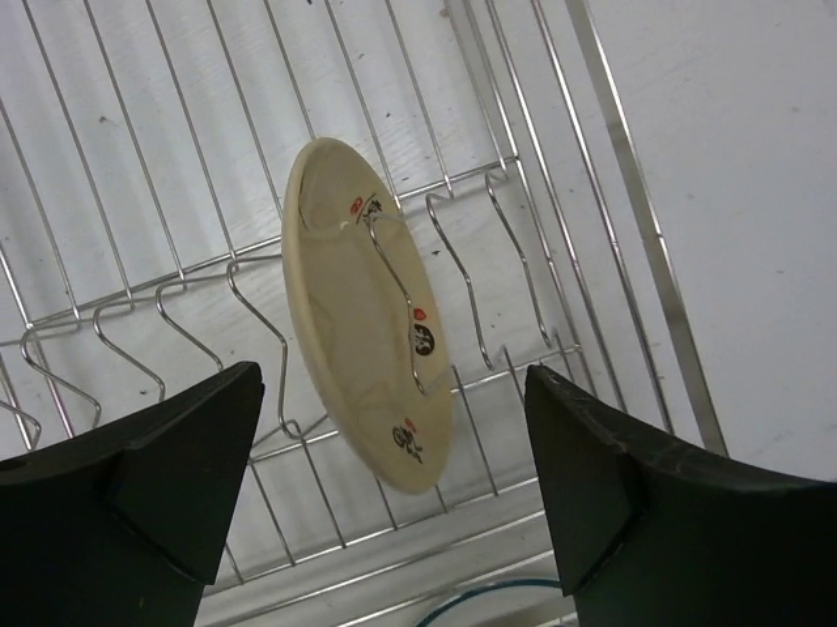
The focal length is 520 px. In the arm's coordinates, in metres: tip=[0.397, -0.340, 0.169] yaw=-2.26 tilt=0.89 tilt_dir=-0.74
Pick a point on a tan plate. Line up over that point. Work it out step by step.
Tan plate: pixel (375, 412)
Going straight down, the gripper lands at: (383, 347)
Offset right in the image ≈ -0.004 m
Offset up in the image ≈ -0.017 m
Image right, in the arm's axes = (cos(yaw), sin(yaw)) = (cos(-2.26), sin(-2.26)) = (-0.636, -0.772)
Image up, in the arm's axes = (-sin(yaw), cos(yaw)) = (0.772, -0.636)
Move = offset right × image right + offset up × image up = -0.004 × (-0.636, -0.772) + (-0.017) × (0.772, -0.636) = (-0.011, 0.014) m
Target = tip + move = (0.397, -0.340) + (-0.011, 0.014) = (0.386, -0.326) m
Length of the move = √((-0.011)² + 0.014²) = 0.018 m
Already lined up (within 0.02 m)? 0.018 < 0.02, so yes
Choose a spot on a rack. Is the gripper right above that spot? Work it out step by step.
Rack: pixel (487, 216)
Going straight down, the gripper lands at: (383, 347)
Offset right in the image ≈ 0.059 m
Offset up in the image ≈ 0.077 m
Image right, in the arm's axes = (cos(yaw), sin(yaw)) = (cos(-2.26), sin(-2.26)) = (-0.636, -0.772)
Image up, in the arm's axes = (-sin(yaw), cos(yaw)) = (0.772, -0.636)
Move = offset right × image right + offset up × image up = 0.059 × (-0.636, -0.772) + 0.077 × (0.772, -0.636) = (0.022, -0.095) m
Target = tip + move = (0.397, -0.340) + (0.022, -0.095) = (0.419, -0.435) m
Length of the move = √(0.022² + (-0.095)²) = 0.098 m
Lined up (within 0.02 m)? 0.098 ≥ 0.02, so no
